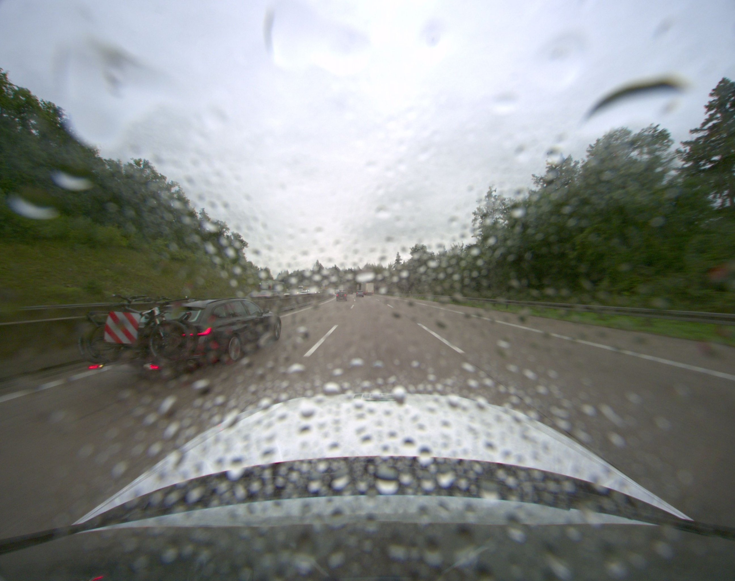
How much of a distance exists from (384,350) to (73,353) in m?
5.38

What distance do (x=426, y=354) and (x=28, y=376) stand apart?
20.1 feet

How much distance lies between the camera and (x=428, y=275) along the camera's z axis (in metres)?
64.4

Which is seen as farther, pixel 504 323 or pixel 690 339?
pixel 504 323

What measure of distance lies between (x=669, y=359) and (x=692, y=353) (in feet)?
3.08

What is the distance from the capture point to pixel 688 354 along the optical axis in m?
6.14

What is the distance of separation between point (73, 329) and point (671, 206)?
22417mm

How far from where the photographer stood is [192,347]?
4484mm

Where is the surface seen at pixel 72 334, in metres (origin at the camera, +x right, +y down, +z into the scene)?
(-3.48, 0.52, 3.19)

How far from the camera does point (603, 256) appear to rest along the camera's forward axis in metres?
16.8

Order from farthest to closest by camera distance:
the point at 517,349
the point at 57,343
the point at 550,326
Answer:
1. the point at 550,326
2. the point at 517,349
3. the point at 57,343

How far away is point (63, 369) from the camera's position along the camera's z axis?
310cm

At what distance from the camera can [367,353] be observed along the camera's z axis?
22.1 feet

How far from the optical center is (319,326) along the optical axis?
1190 centimetres

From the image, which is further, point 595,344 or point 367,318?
point 367,318

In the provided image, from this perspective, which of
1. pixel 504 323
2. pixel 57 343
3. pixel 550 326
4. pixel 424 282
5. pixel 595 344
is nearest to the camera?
pixel 57 343

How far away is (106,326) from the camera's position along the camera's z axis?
3353mm

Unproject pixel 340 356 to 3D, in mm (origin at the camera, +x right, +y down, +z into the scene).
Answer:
(-754, 1554, 6404)

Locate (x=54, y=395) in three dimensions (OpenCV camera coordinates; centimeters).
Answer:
(-353, 116, 305)

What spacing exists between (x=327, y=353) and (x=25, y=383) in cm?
469

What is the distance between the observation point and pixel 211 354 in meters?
5.20

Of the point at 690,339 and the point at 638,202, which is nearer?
the point at 690,339

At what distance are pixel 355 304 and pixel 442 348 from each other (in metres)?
23.6
